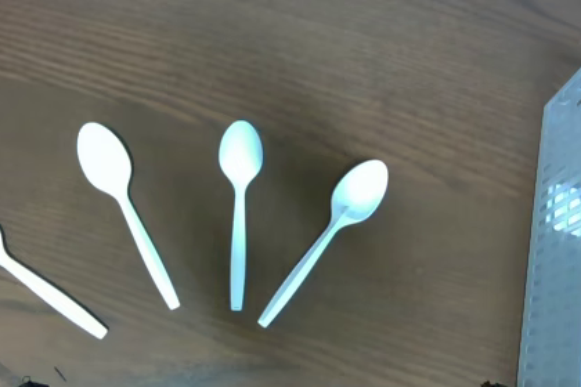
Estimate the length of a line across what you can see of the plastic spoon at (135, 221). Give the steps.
True span ≈ 16.9 cm
Edges: (86, 123), (177, 306)
Span in the image = √((177 - 86)² + (306 - 123)²) = 204 px
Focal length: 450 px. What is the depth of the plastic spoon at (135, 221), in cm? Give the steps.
Depth = focal length × true span / span in the image = 450 × 16.9 / 204 = 37.3 cm
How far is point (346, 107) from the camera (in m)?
0.410
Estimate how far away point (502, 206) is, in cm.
39.2
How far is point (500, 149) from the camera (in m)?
0.408
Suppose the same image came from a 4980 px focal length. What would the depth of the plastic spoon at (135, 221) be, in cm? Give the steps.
Depth = focal length × true span / span in the image = 4980 × 16.9 / 204 = 412.6 cm
